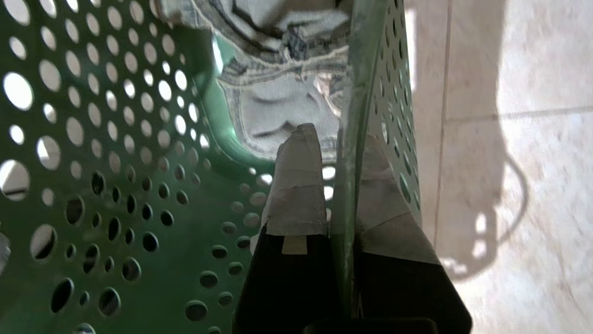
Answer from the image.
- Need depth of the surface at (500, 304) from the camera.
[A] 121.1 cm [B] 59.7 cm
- B
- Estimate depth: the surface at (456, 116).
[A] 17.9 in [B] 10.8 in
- A
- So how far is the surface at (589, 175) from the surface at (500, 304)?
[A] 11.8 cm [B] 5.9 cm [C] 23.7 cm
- C
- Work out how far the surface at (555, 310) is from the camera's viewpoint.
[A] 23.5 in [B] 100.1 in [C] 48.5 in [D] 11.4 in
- A
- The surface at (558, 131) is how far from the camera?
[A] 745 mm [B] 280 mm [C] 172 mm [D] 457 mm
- D
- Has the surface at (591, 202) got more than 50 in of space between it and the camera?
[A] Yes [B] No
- B
